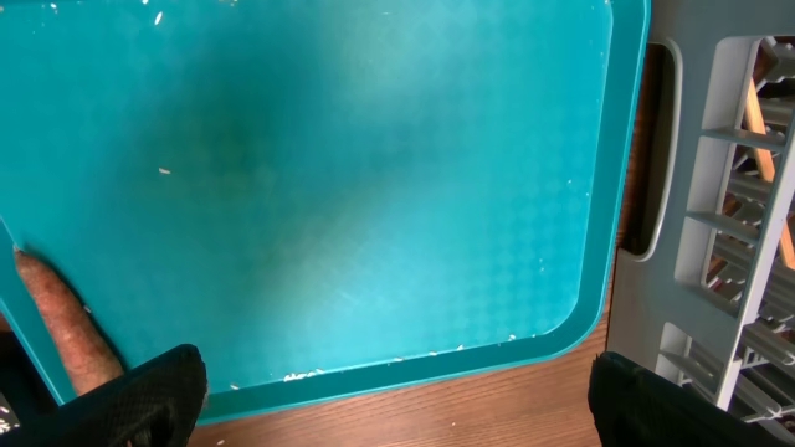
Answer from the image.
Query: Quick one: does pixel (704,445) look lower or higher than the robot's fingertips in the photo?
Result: Lower
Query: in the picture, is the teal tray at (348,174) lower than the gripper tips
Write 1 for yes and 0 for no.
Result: 0
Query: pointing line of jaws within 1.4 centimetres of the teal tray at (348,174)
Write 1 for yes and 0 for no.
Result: 0
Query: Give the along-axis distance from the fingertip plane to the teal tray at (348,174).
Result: Approximately 17.8 centimetres
